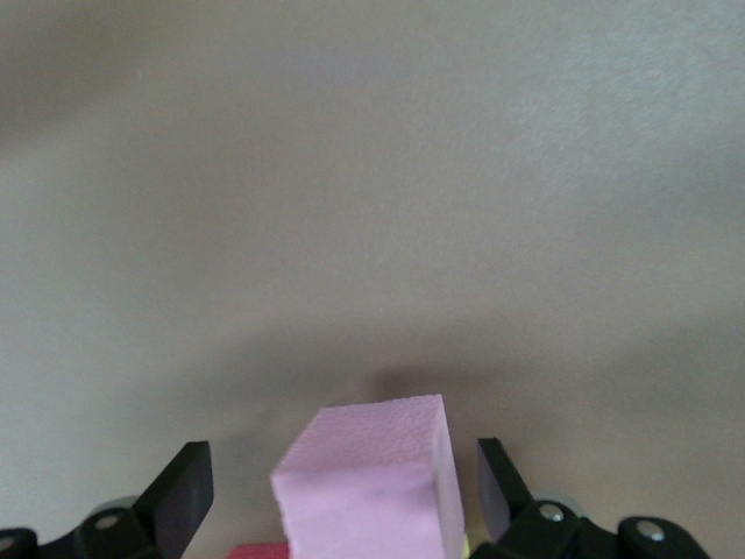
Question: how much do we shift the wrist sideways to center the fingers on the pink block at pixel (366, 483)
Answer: right 0.3 inches

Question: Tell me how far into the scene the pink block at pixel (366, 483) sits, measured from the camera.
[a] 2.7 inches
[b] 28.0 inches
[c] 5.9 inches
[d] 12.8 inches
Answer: c

